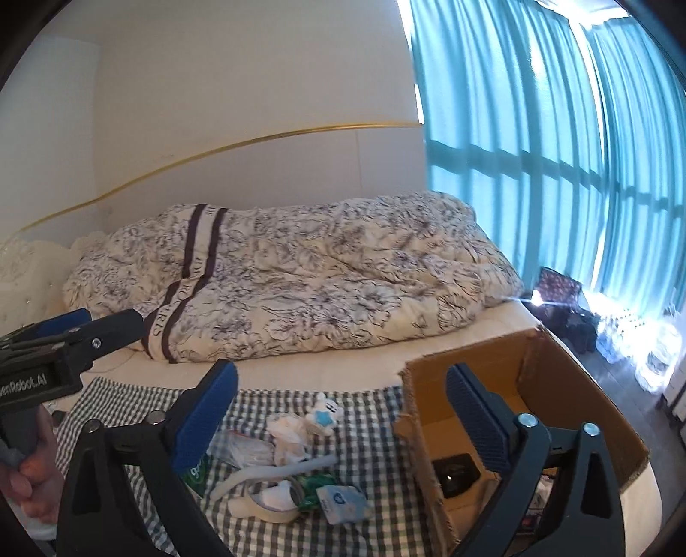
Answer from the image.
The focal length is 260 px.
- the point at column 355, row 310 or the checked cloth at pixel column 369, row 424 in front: The checked cloth at pixel column 369, row 424.
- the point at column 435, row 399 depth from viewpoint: 34.4cm.
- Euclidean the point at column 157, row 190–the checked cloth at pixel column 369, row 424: 154.2cm.
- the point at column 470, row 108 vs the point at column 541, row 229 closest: The point at column 470, row 108.
